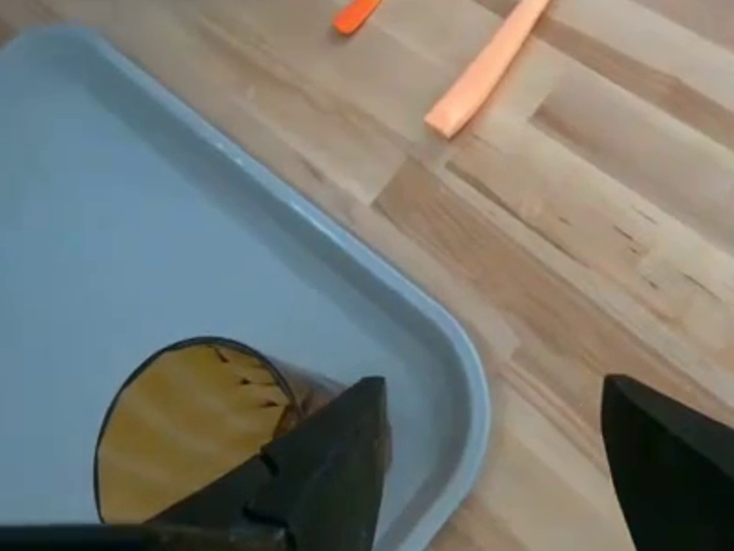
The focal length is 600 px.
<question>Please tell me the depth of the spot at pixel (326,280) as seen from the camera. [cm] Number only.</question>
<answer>34.8</answer>
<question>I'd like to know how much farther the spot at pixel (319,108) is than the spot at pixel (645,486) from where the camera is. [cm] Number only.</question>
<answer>29.7</answer>
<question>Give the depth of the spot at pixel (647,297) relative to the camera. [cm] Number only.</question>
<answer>27.8</answer>
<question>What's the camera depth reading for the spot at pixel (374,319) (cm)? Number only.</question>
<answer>33.0</answer>
